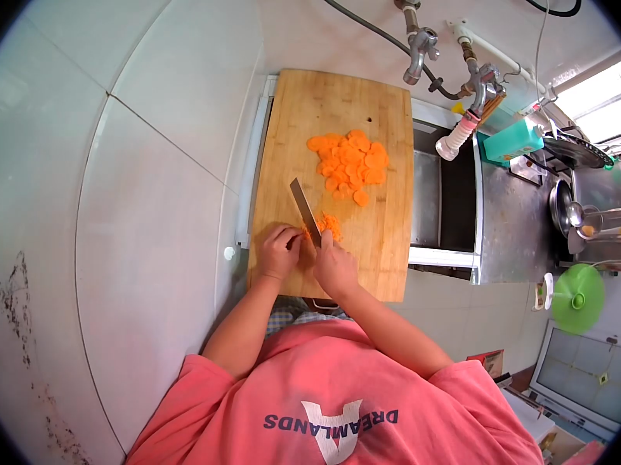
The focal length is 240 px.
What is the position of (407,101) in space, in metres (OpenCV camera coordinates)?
(0.266, -0.361, 0.547)

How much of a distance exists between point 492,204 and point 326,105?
22.31 inches

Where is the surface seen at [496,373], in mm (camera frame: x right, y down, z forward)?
(1618, 1234, 1317)

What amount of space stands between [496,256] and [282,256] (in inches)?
25.16

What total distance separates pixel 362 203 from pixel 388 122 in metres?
0.231

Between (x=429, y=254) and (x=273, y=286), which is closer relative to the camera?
(x=273, y=286)

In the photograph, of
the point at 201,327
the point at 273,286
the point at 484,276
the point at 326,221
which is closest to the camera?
the point at 201,327

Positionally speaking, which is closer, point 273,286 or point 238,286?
point 273,286

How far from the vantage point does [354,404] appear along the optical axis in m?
0.212

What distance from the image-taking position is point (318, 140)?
50.7cm

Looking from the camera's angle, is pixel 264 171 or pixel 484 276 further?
pixel 484 276

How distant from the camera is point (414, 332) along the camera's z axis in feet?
1.064

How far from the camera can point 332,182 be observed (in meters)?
0.515

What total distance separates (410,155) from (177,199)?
0.516 metres

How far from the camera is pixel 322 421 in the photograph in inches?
7.74

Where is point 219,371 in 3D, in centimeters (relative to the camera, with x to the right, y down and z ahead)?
(-12.2, 18.6, 26.3)

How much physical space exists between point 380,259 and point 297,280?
0.190 m

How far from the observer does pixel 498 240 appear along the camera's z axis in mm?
568

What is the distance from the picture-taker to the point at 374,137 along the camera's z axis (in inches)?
20.83

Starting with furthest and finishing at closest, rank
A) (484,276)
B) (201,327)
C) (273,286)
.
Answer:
1. (484,276)
2. (273,286)
3. (201,327)

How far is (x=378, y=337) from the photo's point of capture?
1.108 ft

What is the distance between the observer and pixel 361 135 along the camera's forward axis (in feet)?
1.691

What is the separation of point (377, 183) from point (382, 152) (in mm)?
79
